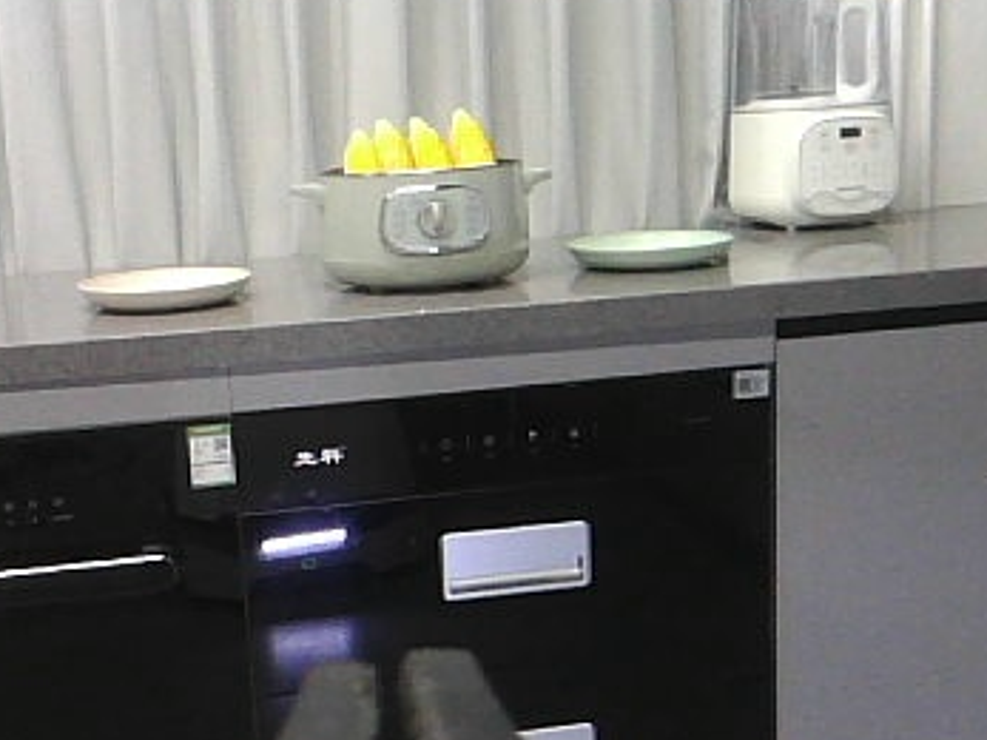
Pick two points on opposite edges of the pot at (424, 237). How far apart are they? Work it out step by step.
Actual size ~ 12.2 cm
Edge pixels: (420, 171), (427, 285)
Apparent size = sqrt((427 - 420)**2 + (285 - 171)**2) = 114 px
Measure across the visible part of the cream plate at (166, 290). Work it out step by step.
Actual size ~ 17.9 cm
Edge pixels: (78, 290), (243, 290)
Apparent size = 243 - 78 = 165 px
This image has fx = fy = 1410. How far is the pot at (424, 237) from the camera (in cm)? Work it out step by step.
Distance from the camera = focal length * actual size / apparent size = 1410 * 12.2 / 114 = 150.9 cm
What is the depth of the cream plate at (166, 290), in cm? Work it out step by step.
Distance from the camera = focal length * actual size / apparent size = 1410 * 17.9 / 165 = 153.0 cm
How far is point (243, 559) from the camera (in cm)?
146.6
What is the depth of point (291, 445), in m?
1.448
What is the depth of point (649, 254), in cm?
162.0
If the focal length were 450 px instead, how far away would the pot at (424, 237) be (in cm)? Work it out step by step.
Distance from the camera = focal length * actual size / apparent size = 450 * 12.2 / 114 = 48.2 cm
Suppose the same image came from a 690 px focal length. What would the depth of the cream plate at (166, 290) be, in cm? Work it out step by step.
Distance from the camera = focal length * actual size / apparent size = 690 * 17.9 / 165 = 74.9 cm
